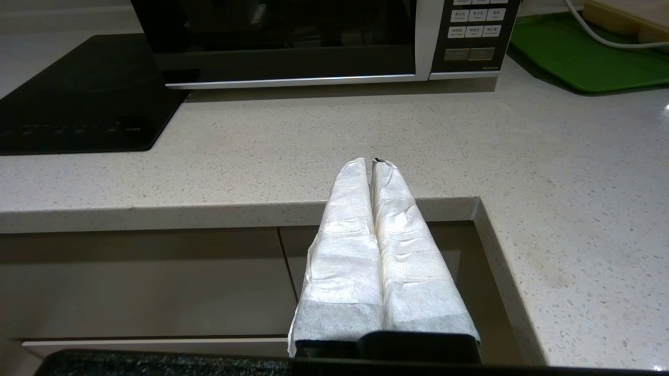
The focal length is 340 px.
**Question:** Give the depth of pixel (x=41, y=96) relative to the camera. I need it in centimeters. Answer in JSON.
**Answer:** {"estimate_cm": 55.8}

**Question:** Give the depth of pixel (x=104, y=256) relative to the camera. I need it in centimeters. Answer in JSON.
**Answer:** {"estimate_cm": 44.1}

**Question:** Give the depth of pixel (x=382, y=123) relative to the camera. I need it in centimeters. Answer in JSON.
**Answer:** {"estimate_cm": 44.0}

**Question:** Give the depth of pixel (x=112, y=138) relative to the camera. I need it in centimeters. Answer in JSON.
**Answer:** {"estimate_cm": 44.7}

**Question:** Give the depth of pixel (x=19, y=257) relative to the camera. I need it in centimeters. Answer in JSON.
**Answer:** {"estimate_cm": 43.7}

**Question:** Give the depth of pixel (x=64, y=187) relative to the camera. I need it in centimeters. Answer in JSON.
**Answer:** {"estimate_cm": 39.1}

